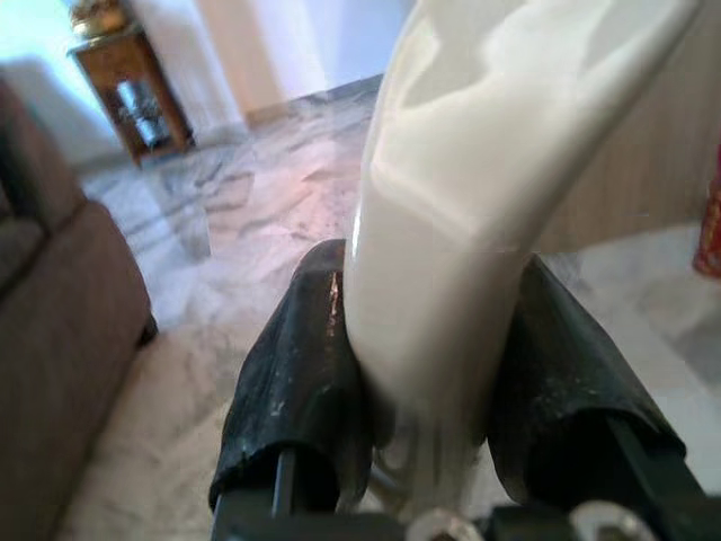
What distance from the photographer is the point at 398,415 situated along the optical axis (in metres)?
0.07

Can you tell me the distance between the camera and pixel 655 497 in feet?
0.26

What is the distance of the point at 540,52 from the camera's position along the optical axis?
7.8 cm

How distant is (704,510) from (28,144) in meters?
1.20

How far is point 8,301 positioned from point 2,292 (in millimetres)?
19

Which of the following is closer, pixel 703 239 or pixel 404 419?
pixel 404 419

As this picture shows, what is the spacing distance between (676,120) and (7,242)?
1.40m

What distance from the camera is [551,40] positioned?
0.08 meters

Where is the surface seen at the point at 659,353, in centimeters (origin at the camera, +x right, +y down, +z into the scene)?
(59.8, 17.9, 91.1)

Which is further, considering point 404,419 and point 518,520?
point 518,520

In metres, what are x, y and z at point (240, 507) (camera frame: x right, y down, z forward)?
(-0.023, 0.046, 0.086)

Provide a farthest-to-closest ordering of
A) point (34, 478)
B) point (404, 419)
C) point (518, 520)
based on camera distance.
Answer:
point (34, 478)
point (518, 520)
point (404, 419)

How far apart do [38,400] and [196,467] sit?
1.074 ft

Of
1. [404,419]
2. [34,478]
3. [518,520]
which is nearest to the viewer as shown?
[404,419]

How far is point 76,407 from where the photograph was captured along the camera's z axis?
928 mm

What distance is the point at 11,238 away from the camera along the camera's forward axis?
0.89 meters

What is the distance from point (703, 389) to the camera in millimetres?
846

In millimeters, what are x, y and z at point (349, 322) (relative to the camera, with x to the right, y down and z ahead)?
(-2, 9, 67)

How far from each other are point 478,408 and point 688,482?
45 millimetres

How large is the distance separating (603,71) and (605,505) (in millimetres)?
76

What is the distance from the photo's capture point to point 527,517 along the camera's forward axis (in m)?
0.09

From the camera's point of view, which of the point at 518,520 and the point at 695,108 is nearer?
the point at 518,520

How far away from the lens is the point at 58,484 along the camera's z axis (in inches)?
34.34
